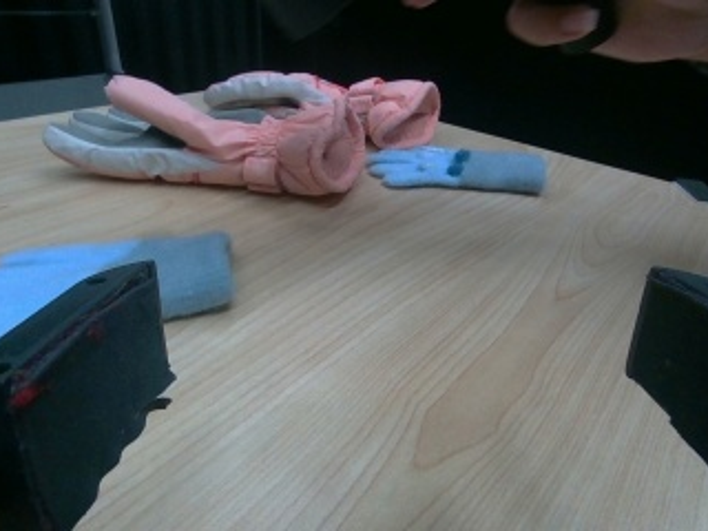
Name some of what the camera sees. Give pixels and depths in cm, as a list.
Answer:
- padded gloves (226, 138): 30.2 cm

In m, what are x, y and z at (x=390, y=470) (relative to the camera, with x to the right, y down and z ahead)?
(0.011, 0.064, 0.150)

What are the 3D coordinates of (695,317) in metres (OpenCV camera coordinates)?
(0.055, 0.008, 0.077)

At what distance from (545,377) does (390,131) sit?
0.267 metres

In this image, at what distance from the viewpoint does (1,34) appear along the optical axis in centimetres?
143.1

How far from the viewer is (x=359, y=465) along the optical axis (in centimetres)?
15.0

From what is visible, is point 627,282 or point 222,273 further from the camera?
point 627,282

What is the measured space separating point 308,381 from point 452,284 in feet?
0.324

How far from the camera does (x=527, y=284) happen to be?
0.249m

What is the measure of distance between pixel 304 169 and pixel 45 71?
1.667 meters

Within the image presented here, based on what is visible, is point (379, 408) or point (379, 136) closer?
point (379, 408)

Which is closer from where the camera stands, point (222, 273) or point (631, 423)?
point (631, 423)

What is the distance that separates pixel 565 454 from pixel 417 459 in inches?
1.97

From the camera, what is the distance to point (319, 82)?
0.423 meters

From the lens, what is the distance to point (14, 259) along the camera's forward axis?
22.2cm

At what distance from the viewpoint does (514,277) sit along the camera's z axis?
0.253 m

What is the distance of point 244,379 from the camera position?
178 millimetres

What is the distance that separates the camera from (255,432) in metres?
0.158
